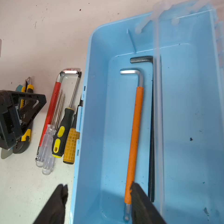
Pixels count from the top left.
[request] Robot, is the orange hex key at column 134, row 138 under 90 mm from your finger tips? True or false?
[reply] False
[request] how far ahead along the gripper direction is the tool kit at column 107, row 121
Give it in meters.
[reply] Ignoring sideways offset, the tool kit at column 107, row 121 is ahead of the fingertips along the gripper's axis by 0.161 m.
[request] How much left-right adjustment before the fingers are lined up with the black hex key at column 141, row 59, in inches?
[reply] Relative to the jaws, the side-to-side position of the black hex key at column 141, row 59 is 3.2 in to the right.
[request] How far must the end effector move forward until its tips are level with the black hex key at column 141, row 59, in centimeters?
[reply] Ignoring sideways offset, the black hex key at column 141, row 59 is ahead of the fingertips along the gripper's axis by 19.9 cm.
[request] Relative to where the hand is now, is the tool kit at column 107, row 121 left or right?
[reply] Relative to the end effector, the tool kit at column 107, row 121 falls on the right.
